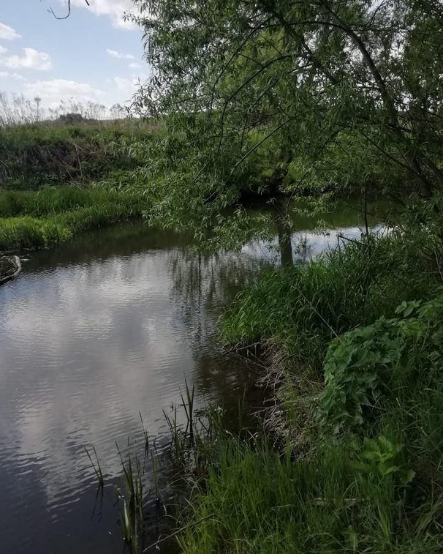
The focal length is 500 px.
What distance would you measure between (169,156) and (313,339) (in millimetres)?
2417

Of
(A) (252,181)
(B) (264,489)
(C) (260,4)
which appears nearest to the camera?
(B) (264,489)

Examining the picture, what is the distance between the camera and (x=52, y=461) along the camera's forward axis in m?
4.47

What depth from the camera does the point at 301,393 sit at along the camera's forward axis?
474cm

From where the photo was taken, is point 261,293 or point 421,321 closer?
point 421,321

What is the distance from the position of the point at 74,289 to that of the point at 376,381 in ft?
24.7

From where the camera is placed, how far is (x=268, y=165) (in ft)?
27.5

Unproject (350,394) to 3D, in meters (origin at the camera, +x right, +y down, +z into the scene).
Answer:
(0.91, 0.83, 3.54)

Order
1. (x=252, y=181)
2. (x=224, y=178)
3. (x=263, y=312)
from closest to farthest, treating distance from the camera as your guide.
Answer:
1. (x=224, y=178)
2. (x=263, y=312)
3. (x=252, y=181)

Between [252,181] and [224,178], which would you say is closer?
[224,178]

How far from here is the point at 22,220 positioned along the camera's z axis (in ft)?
45.5

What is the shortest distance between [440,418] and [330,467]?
718mm

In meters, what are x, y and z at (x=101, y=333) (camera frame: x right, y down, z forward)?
(-1.79, 0.84, 7.56)

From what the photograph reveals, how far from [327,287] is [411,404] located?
2.62 m

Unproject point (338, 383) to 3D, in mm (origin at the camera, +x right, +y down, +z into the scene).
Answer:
(843, 771, 3613)

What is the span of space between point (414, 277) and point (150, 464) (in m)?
3.15

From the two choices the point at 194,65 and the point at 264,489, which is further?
the point at 194,65

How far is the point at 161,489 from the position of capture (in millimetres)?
3884

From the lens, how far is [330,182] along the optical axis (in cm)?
556

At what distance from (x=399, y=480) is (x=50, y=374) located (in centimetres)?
468

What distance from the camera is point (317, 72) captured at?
402 centimetres

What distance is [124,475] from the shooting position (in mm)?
4128

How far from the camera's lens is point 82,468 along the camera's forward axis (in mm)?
4308
